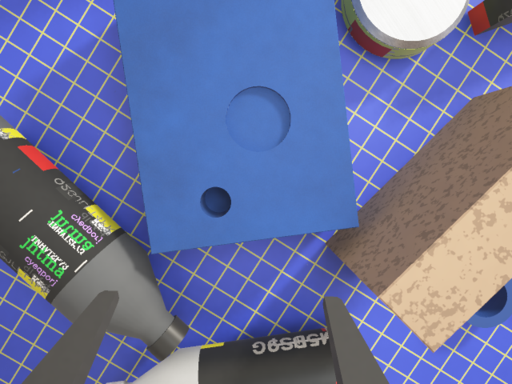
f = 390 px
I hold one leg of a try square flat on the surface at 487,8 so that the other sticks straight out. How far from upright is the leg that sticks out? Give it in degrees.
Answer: 90
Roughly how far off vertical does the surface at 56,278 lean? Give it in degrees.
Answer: 82
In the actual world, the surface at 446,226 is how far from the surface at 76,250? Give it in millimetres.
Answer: 214
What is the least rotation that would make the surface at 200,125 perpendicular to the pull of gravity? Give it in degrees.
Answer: 0
